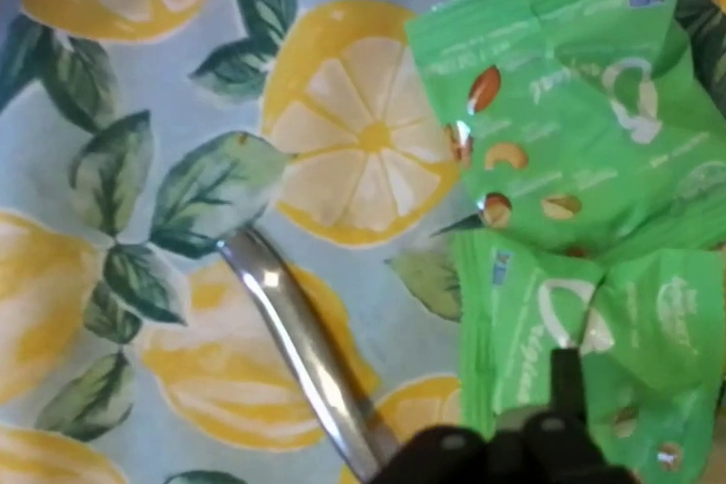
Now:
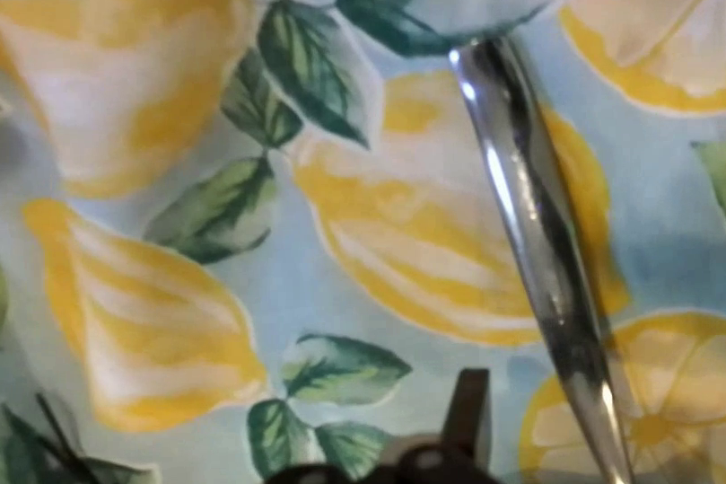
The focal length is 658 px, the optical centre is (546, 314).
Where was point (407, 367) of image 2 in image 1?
[243, 483]
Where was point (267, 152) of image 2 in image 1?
[122, 347]
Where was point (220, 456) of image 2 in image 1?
out of view
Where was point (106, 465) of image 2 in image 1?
out of view
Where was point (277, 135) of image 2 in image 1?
[127, 334]
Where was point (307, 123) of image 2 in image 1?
[144, 320]
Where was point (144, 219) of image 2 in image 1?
[34, 412]
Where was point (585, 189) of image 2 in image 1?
[328, 311]
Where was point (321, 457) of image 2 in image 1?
out of view
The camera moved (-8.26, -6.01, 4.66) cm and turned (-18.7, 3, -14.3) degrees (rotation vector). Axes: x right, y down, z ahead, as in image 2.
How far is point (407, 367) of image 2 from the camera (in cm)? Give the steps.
In image 1: (243, 483)
Lens distortion: small
Without the rotation = (243, 483) rotated by (18.7, -3, 14.3) degrees = (198, 183)
Shift in x = 198 - 407 = -209 px
Pixels from centre = 198 - 546 = -348 px
Depth = (focal length × move right - pixels from centre × move ahead) / shift = (658 × (-8.26) - (-348) × 4.66) / (-209) = (-5435.08 - (-1621.68)) / (-209) = -3813.4 / (-209) = 18.2 cm
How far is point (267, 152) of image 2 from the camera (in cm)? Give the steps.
In image 1: (122, 347)
Lens distortion: small
Without the rotation = (122, 347) rotated by (18.7, -3, 14.3) degrees = (75, 2)
Shift in x = 75 - 267 = -192 px
Pixels from centre = 75 - 546 = -471 px
Depth = (focal length × move right - pixels from centre × move ahead) / shift = (658 × (-8.26) - (-471) × 4.66) / (-192) = (-5435.08 - (-2194.86)) / (-192) = -3240.22 / (-192) = 16.9 cm
